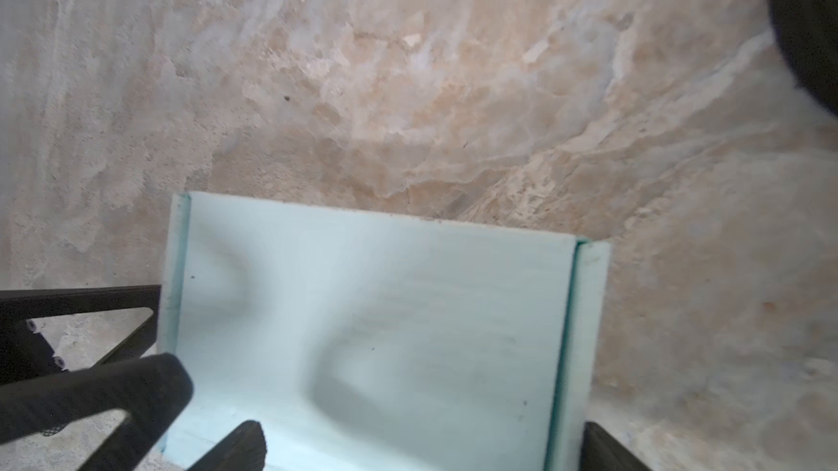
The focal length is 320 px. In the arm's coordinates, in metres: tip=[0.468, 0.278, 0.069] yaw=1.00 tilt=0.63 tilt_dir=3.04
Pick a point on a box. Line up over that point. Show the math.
Box: at (368, 335)
Going straight down, the gripper lands at: (414, 433)
Gap right in the picture ≈ -0.015 m
Gap up in the picture ≈ 0.027 m
Picture right, in the arm's axes = (cos(yaw), sin(yaw)) = (cos(1.00), sin(1.00)) = (0.540, 0.841)
Picture up, in the arm's axes = (-sin(yaw), cos(yaw)) = (-0.841, 0.540)
Move = gap right * picture right + gap up * picture up = -0.015 * (0.540, 0.841) + 0.027 * (-0.841, 0.540) = (-0.031, 0.002) m
New position = tip + move = (0.468, 0.278) + (-0.031, 0.002) = (0.437, 0.280) m
Distance to move = sqrt((-0.031)^2 + 0.002^2) = 0.031 m
Lined up before the move (within 0.02 m)? 0.031 >= 0.02, so no
